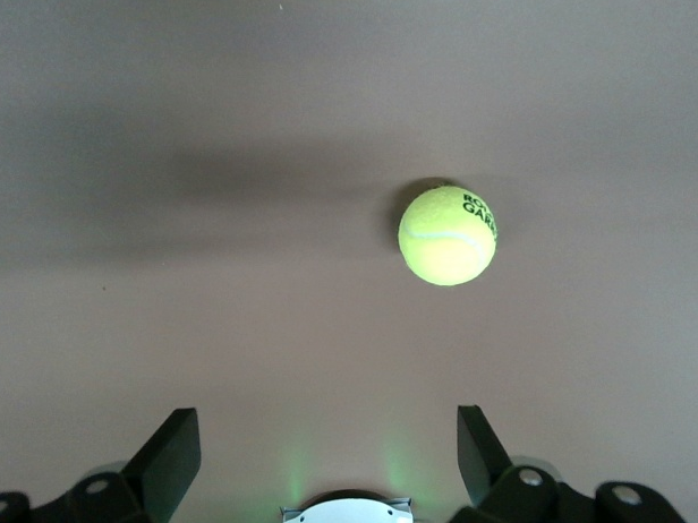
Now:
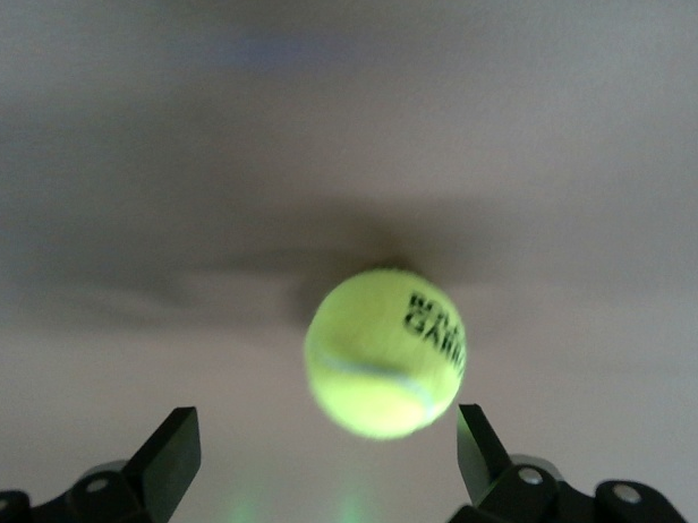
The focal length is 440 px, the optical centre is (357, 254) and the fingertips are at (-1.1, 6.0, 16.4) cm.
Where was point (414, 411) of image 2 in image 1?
[472, 259]
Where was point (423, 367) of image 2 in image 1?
[476, 232]
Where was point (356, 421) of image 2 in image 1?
[436, 270]
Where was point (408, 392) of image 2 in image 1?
[469, 245]
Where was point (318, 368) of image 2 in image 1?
[409, 239]
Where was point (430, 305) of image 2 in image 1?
[474, 199]
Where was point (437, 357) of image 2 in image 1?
[483, 225]
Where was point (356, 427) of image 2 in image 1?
[436, 277]
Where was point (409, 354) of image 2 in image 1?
[467, 224]
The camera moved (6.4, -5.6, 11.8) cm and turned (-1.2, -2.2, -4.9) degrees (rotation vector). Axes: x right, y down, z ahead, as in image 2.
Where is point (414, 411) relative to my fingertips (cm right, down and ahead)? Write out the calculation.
Match in image 1: (472, 259)
Lens distortion: small
Corrected for the turn = (472, 259) rotated by (1.2, 2.2, 4.9) degrees = (490, 260)
Shift in y = 260 - 411 = -151 px
Pixels from centre = 260 - 254 = 6 px
Depth = (focal length × move down - pixels from centre × move ahead) / shift = (440 × (-5.6) - 6 × 11.8) / (-151) = (-2464 - 70.8) / (-151) = -2534.8 / (-151) = 16.8 cm
Right of the camera = (x - centre x) × depth / focal length = (414 - 357) × 16.8 / 440 = 2.2 cm
Down from the camera = (y - centre y) × depth / focal length = (411 - 254) × 16.8 / 440 = 6.0 cm
Offset = (right, down, depth) - fingertips = (2.2, 6.0, 16.8) - (-1.1, 6.0, 16.4) = (3.3, 0.0, 0.4) cm
Between the fingers? maybe
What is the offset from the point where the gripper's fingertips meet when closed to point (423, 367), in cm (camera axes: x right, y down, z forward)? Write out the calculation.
Match in image 1: (476, 232)
Lens distortion: small
Corrected for the turn = (476, 232) rotated by (1.2, 2.2, 4.9) degrees = (496, 234)
Shift in y = 234 - 367 = -133 px
Pixels from centre = 234 - 254 = -20 px
Depth = (focal length × move down - pixels from centre × move ahead) / shift = (440 × (-5.6) - (-20) × 11.8) / (-133) = (-2464 - (-236)) / (-133) = -2228 / (-133) = 16.8 cm
Right of the camera = (x - centre x) × depth / focal length = (423 - 357) × 16.8 / 440 = 2.5 cm
Down from the camera = (y - centre y) × depth / focal length = (367 - 254) × 16.8 / 440 = 4.3 cm
Offset = (right, down, depth) - fingertips = (2.5, 4.3, 16.8) - (-1.1, 6.0, 16.4) = (3.6, -1.7, 0.4) cm
Between the fingers? maybe
